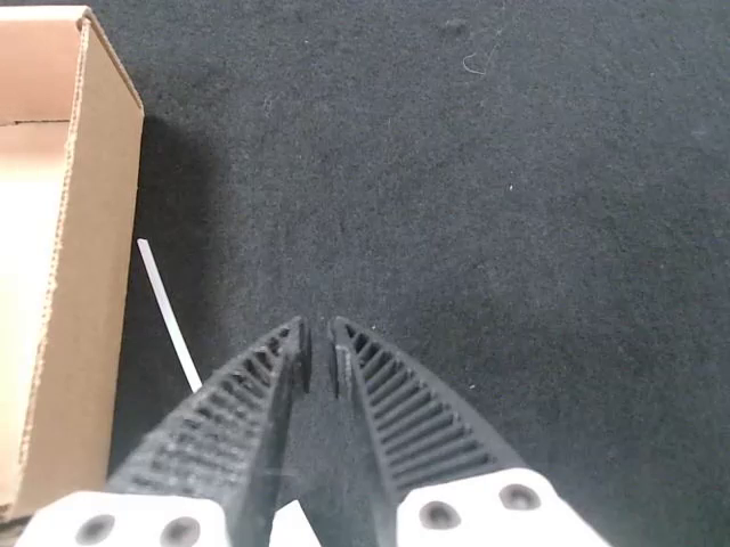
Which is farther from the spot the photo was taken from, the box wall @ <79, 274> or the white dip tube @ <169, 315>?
the white dip tube
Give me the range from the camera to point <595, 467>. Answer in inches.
6.6 inches
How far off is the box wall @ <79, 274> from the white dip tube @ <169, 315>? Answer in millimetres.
40 millimetres
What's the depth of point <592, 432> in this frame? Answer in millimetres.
172 millimetres
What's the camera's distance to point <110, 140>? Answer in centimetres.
17.4 centimetres
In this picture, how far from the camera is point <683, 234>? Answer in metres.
0.198 metres
